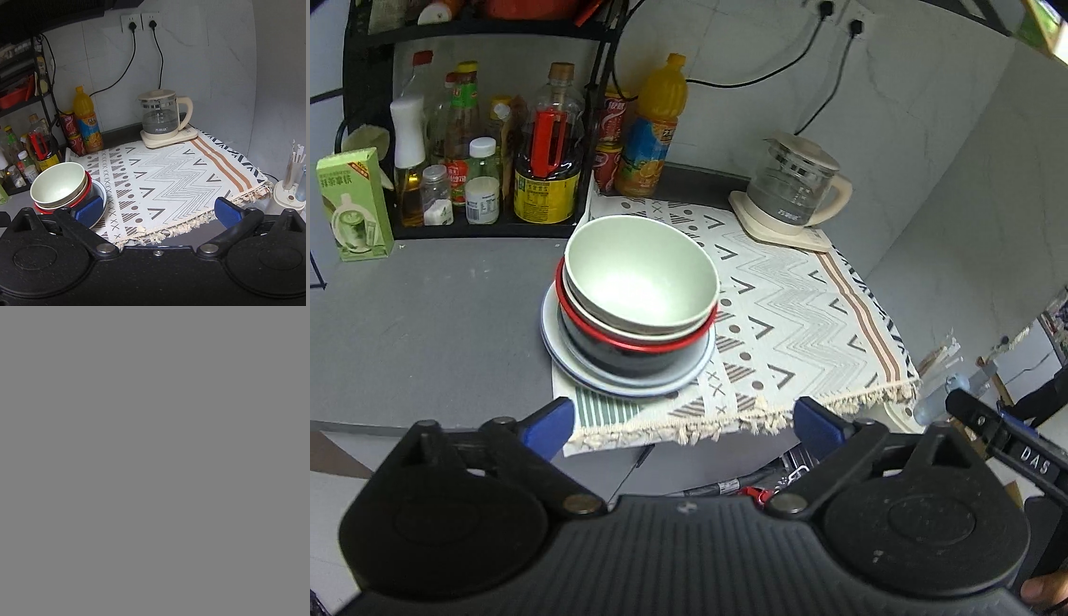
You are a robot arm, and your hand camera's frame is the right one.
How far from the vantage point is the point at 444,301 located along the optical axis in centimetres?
38.3

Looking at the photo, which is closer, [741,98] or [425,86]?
[425,86]

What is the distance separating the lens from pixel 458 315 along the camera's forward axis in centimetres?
38.0

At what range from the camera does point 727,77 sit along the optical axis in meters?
0.560

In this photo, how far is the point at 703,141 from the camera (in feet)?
2.216

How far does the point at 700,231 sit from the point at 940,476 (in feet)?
1.998

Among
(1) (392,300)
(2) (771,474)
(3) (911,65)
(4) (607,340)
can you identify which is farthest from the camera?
(2) (771,474)

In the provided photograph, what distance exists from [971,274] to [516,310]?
1237 millimetres

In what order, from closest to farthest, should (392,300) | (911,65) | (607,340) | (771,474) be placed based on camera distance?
(607,340), (392,300), (911,65), (771,474)

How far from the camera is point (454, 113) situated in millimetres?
349

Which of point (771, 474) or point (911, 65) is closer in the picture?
point (911, 65)

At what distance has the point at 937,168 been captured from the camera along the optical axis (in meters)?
0.875

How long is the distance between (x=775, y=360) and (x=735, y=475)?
28.12 inches

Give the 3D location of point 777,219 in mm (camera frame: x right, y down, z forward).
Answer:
(182, -192, 657)

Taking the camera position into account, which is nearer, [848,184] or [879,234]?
[848,184]

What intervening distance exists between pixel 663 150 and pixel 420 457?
0.610 meters

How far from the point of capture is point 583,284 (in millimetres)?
345

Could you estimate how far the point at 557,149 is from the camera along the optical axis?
421mm

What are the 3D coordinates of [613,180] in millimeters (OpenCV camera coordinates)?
(-135, -262, 625)

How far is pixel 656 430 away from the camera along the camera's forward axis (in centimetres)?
39.0

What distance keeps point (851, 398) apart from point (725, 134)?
573 millimetres

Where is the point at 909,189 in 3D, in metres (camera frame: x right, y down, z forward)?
(0.745, -0.424, 0.940)

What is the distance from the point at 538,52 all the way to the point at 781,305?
59.9 cm
